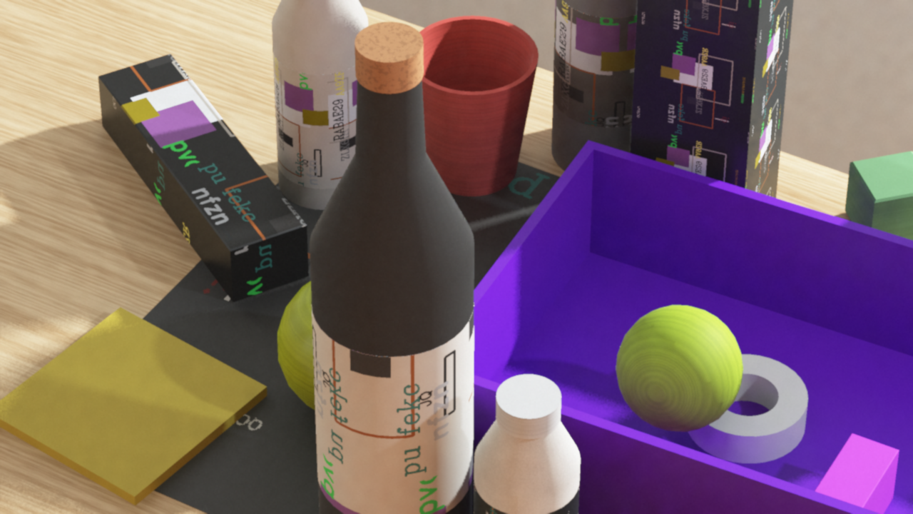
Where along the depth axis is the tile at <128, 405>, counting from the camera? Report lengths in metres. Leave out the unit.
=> 1.63
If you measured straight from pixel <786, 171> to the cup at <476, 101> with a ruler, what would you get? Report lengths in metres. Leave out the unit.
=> 0.19
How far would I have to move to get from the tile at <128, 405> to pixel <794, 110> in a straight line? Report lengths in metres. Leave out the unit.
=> 0.74
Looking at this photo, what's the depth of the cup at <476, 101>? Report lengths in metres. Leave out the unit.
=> 1.72
